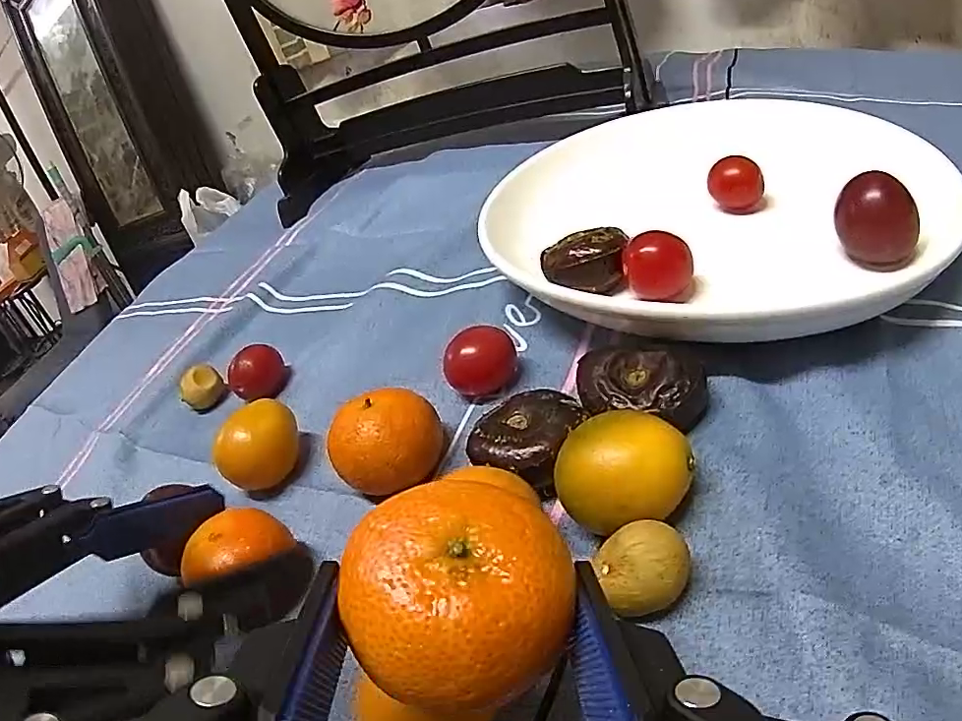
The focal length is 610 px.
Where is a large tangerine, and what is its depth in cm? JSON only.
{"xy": [455, 591], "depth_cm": 9.6}
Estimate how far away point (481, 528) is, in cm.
10.3
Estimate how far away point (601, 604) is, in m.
0.101
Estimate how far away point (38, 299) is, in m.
2.640
